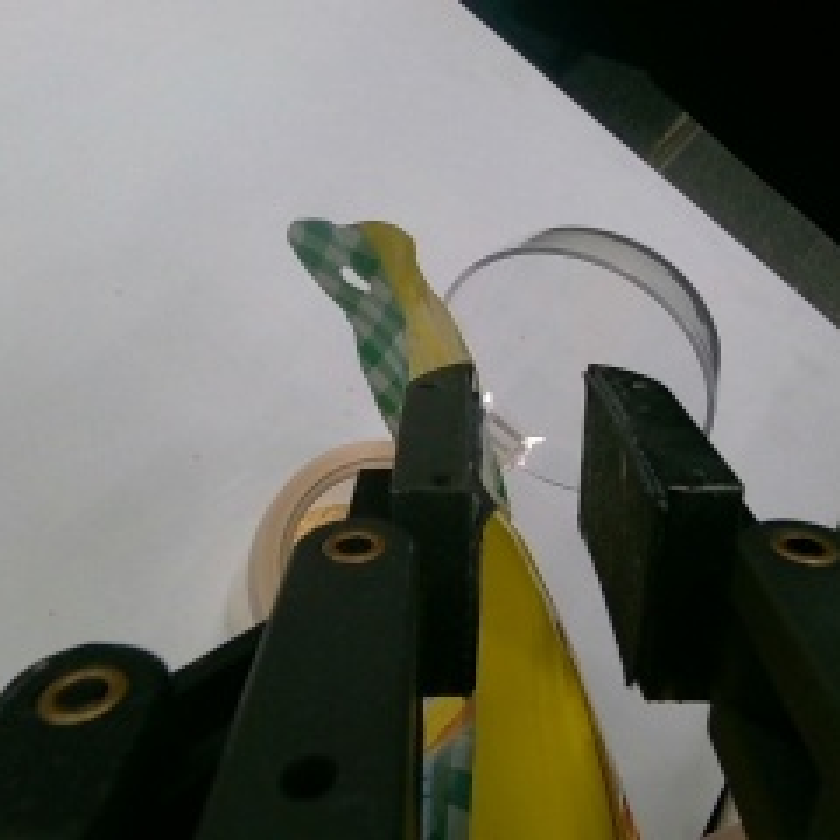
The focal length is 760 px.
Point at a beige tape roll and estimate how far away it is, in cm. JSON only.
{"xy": [313, 498], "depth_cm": 22.5}
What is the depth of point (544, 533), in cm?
34.8
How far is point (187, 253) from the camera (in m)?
0.339
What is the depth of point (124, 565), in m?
0.284
